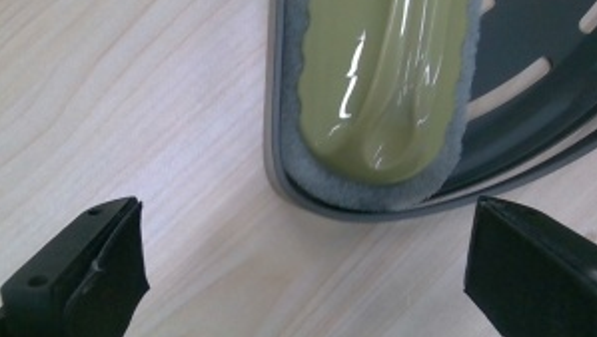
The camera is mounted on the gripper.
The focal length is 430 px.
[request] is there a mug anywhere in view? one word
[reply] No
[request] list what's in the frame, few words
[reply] green-and-grey scrubber, dark slotted tray, light wood-grain surface, two black gripper fingers
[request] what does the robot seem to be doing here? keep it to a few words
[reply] picking up or placing a scrubber
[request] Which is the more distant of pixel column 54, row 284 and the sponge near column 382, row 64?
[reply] The sponge near column 382, row 64
